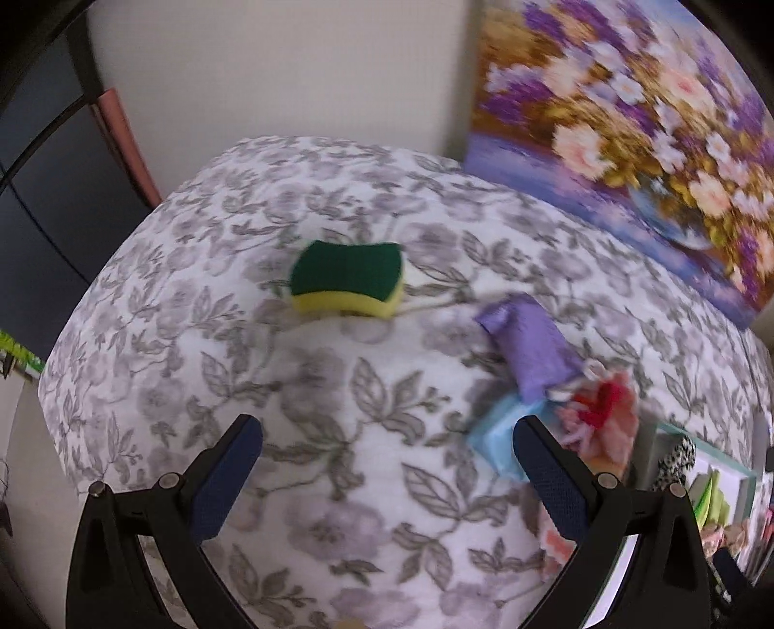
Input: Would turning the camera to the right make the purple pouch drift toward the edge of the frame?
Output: No
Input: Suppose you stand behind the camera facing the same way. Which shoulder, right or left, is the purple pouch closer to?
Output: Right
